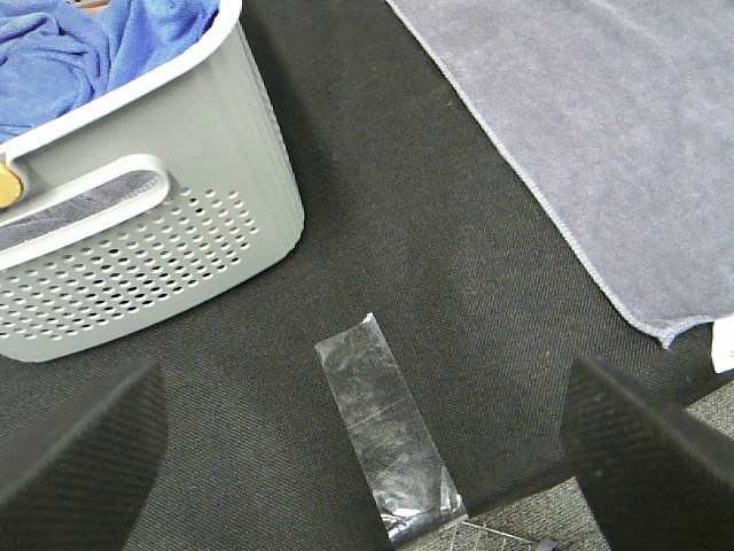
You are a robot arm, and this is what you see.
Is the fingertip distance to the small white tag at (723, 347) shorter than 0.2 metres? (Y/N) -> N
